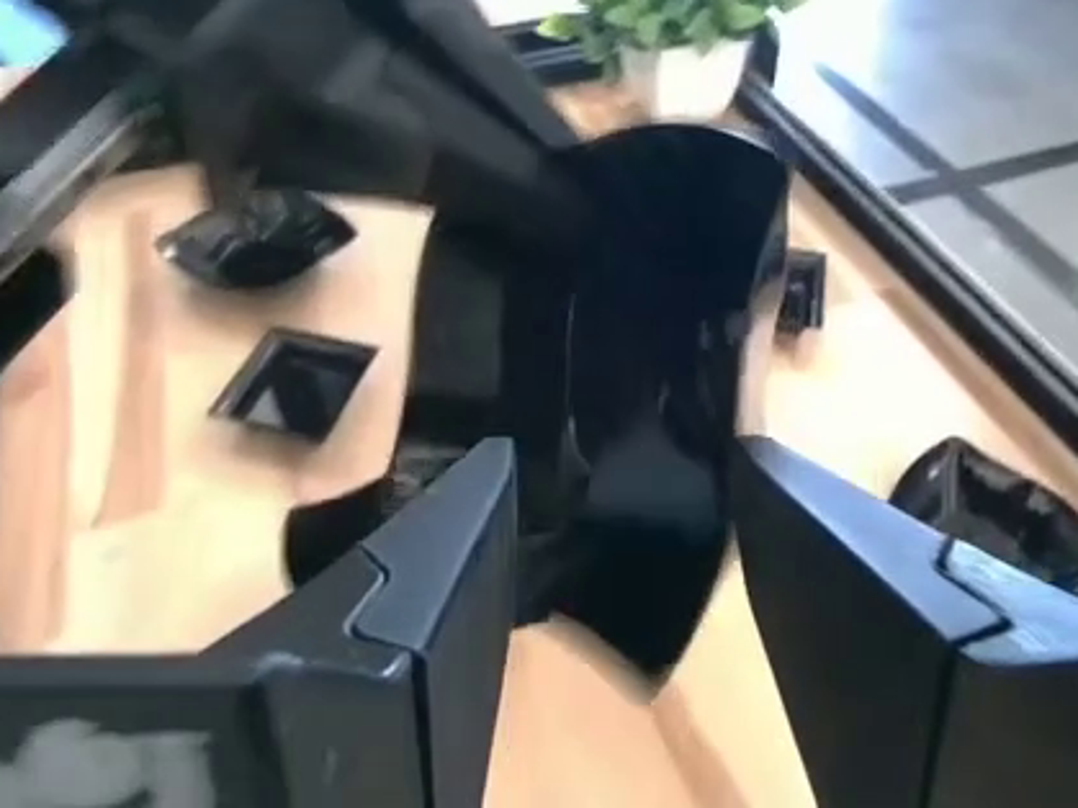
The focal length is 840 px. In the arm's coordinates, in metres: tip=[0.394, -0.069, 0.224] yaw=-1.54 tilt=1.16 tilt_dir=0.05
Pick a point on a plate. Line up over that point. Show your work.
Plate: pixel (659, 346)
Going straight down, the gripper lands at: (640, 663)
Gap right in the image ≈ 0.006 m
Gap up in the image ≈ 0.046 m
Image right, in the arm's axes = (cos(yaw), sin(yaw)) = (cos(-1.54), sin(-1.54)) = (0.031, -1.000)
Image up, in the arm's axes = (-sin(yaw), cos(yaw)) = (1.000, 0.031)
Move = gap right × image right + gap up × image up = 0.006 × (0.031, -1.000) + 0.046 × (1.000, 0.031) = (0.046, -0.005) m
Goal = tip + move = (0.394, -0.069) + (0.046, -0.005) = (0.440, -0.074) m
Distance to move = √(0.046² + (-0.005)²) = 0.046 m
Lined up already (within 0.02 m)? 0.046 ≥ 0.02, so no
